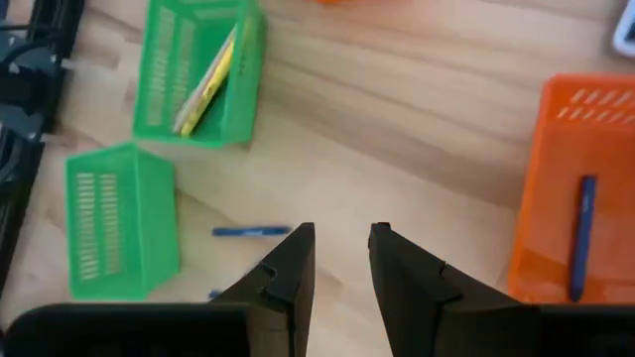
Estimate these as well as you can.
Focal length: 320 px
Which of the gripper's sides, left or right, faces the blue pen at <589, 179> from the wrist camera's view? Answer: Right.
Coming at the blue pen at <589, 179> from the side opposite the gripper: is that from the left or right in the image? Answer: Right.
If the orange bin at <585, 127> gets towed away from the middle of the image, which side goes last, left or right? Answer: Left.
